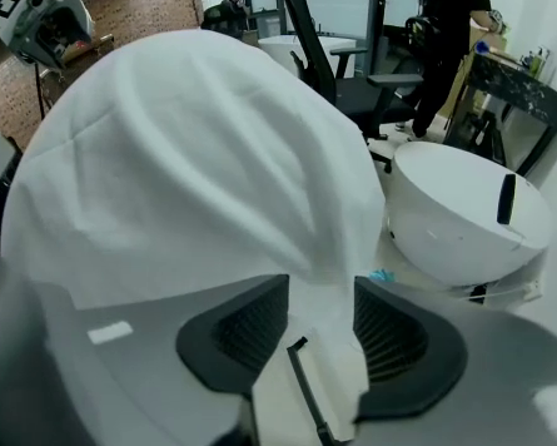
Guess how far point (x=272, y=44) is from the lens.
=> Roughly 1873 millimeters.
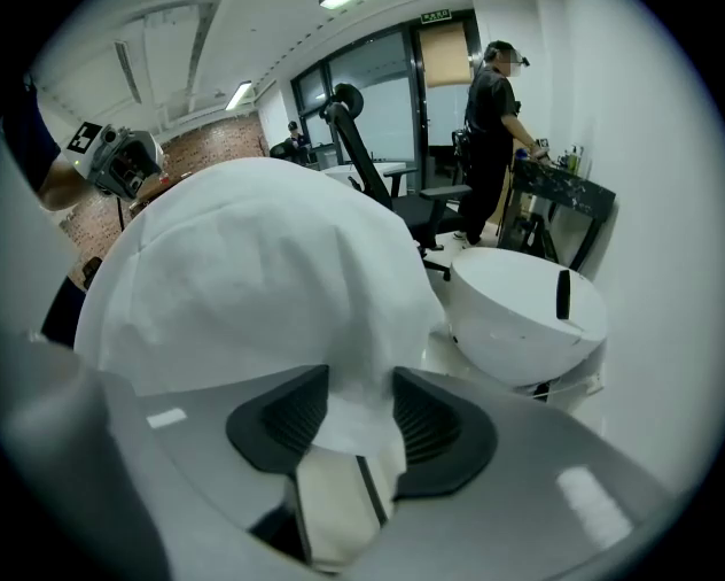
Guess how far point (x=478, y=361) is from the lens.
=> Roughly 670 millimeters.
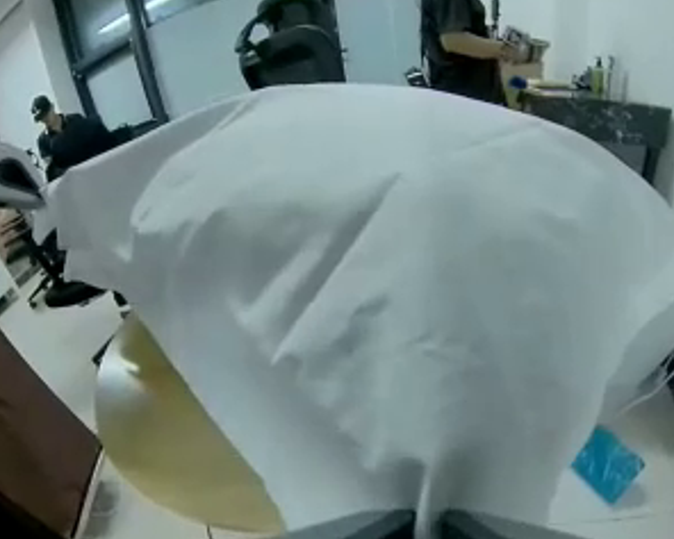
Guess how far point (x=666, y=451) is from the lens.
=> Roughly 609 millimeters.
